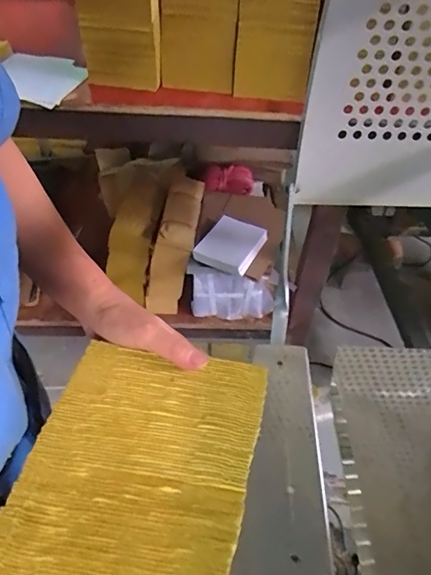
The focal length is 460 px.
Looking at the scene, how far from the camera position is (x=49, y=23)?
1058 mm

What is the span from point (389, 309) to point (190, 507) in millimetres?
1323

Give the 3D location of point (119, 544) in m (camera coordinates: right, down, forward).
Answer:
(-0.063, 0.170, 0.302)

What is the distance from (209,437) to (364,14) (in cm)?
45.3

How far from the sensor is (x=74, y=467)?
33.2cm

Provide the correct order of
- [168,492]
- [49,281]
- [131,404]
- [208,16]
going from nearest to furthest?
[168,492], [131,404], [49,281], [208,16]

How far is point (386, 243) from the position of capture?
59.66 inches

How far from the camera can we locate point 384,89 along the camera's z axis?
0.546 m

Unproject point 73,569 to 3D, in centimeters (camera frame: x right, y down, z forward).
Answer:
(-9.1, 18.0, 29.2)

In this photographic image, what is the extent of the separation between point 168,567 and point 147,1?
67.6 centimetres

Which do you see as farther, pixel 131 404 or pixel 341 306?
pixel 341 306

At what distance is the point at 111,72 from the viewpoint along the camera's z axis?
0.705 meters

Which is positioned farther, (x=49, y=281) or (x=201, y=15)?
(x=201, y=15)

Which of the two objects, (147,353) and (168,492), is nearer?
(168,492)

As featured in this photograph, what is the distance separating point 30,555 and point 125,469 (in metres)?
0.077

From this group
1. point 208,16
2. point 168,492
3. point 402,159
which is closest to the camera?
point 168,492

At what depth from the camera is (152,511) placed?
31.7 cm

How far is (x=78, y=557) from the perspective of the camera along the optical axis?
29.6 centimetres

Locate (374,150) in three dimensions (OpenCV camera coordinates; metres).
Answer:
(0.215, -0.184, 0.619)

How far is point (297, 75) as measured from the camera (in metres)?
0.670

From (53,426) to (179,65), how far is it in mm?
623

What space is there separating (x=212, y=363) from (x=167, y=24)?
590 mm

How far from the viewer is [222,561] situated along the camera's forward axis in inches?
11.79
